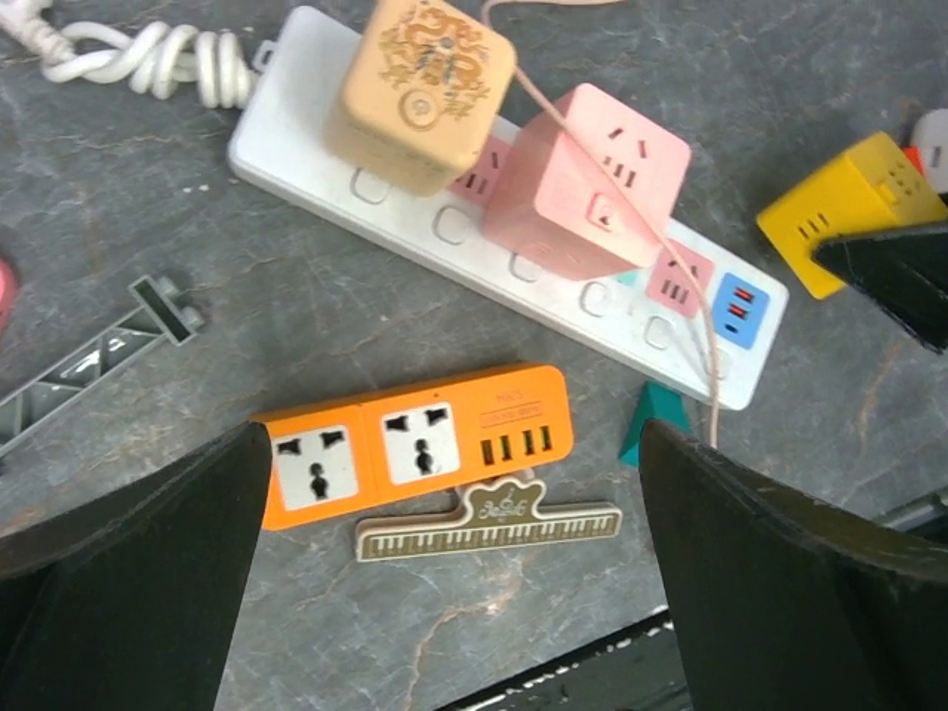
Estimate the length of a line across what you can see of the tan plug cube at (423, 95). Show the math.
Real span ≈ 5.5 cm
Edges: (351, 65), (491, 124)
Span in the image = √((491 − 351)² + (124 − 65)²) = 152 px
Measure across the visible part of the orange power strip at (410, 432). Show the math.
Real span ≈ 5.2 cm
Edges: (401, 386), (422, 494)
Span in the image = √((422 − 401)² + (494 − 386)²) = 110 px
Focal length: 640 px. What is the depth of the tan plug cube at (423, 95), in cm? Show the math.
Depth = focal length × real span / span in the image = 640 × 5.5 / 152 = 23.2 cm
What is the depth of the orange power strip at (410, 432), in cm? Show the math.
Depth = focal length × real span / span in the image = 640 × 5.2 / 110 = 30.3 cm
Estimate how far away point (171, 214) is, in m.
0.292
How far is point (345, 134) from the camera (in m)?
0.250
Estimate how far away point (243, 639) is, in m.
0.313
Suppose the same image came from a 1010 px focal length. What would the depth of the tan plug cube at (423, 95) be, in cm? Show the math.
Depth = focal length × real span / span in the image = 1010 × 5.5 / 152 = 36.5 cm
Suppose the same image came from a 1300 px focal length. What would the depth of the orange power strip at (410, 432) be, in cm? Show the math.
Depth = focal length × real span / span in the image = 1300 × 5.2 / 110 = 61.5 cm
